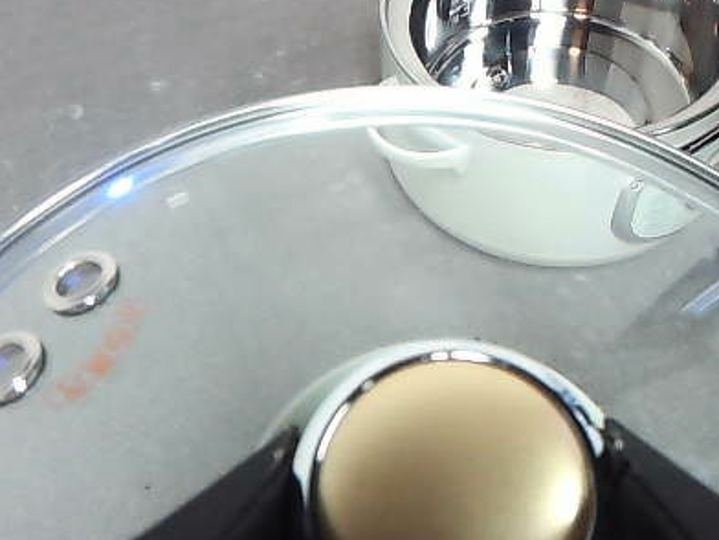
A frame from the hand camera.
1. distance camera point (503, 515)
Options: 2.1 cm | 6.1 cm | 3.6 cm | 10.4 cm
10.4 cm
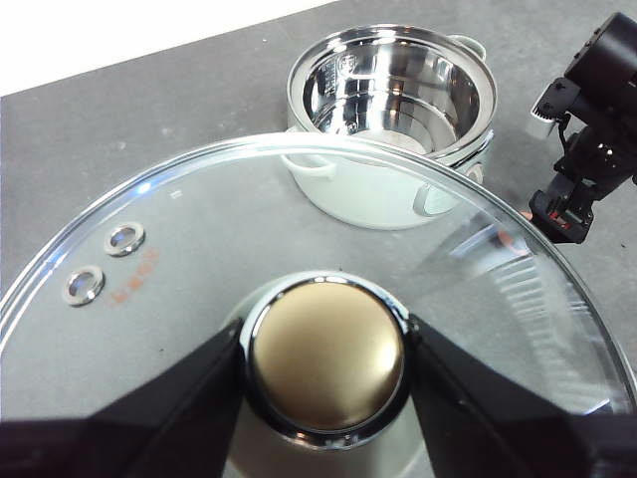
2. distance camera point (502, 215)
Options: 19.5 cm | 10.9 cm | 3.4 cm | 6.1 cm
19.5 cm
